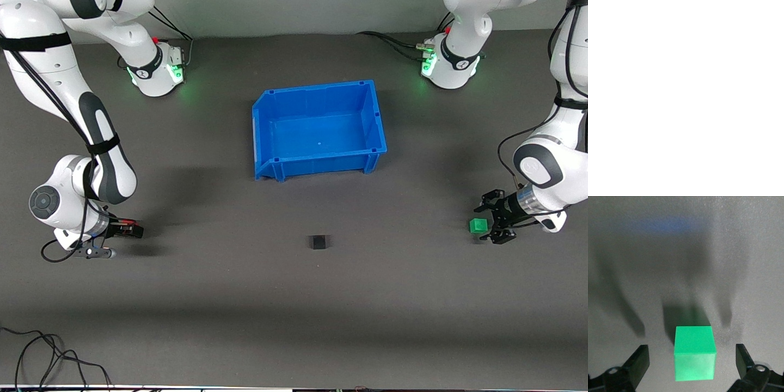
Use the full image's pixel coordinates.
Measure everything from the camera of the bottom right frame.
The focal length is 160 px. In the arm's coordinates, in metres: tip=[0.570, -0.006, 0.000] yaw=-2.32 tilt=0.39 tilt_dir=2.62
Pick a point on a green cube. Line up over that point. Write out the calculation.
Green cube: pixel (694, 352)
Where the gripper would land: (692, 355)
Error right in the image: about 0.003 m
Error up in the image: about 0.032 m
Image right, in the arm's axes = (cos(yaw), sin(yaw)) = (cos(-2.32), sin(-2.32)) = (-0.681, -0.732)
Image up, in the arm's axes = (-sin(yaw), cos(yaw)) = (0.732, -0.681)
Move = error right * image right + error up * image up = 0.003 * (-0.681, -0.732) + 0.032 * (0.732, -0.681) = (0.021, -0.024) m
Goal = tip + move = (0.570, -0.006) + (0.021, -0.024) = (0.591, -0.030) m
Distance to move = sqrt(0.021^2 + (-0.024)^2) = 0.032 m
Already lined up (within 0.02 m)? 0.032 >= 0.02, so no
